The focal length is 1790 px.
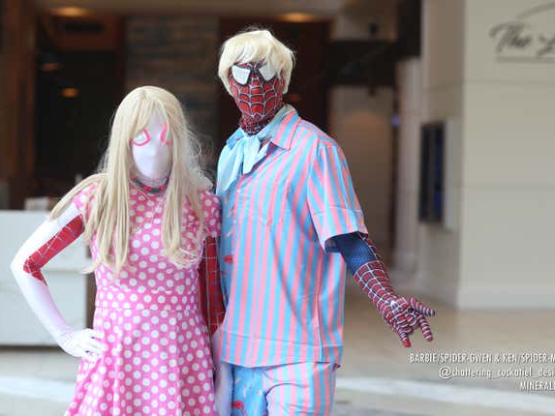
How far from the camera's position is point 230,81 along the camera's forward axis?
416 centimetres

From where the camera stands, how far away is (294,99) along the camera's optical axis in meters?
27.6

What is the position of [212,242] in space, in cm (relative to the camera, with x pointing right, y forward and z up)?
(-15, 405, -8)

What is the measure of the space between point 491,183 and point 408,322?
13036mm

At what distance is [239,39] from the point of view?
4086mm

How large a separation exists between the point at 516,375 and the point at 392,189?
16572 millimetres

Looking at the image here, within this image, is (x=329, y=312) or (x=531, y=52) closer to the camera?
(x=329, y=312)

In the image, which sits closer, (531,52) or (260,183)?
(260,183)

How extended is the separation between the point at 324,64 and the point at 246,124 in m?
23.2

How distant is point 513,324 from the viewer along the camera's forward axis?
14.6 metres

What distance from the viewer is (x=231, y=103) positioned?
28106 millimetres

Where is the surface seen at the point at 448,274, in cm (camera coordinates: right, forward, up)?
(163, 1709, -63)

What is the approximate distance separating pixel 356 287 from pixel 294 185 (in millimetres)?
16280

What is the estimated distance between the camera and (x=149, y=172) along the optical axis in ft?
12.5

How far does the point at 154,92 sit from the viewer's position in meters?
3.85

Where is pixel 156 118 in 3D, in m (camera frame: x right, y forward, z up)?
(-0.26, 3.81, 0.19)

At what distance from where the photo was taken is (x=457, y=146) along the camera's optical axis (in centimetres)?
1665

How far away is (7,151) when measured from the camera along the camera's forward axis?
2331cm

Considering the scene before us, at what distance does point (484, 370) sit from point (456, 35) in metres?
6.29

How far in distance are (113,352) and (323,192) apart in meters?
0.57
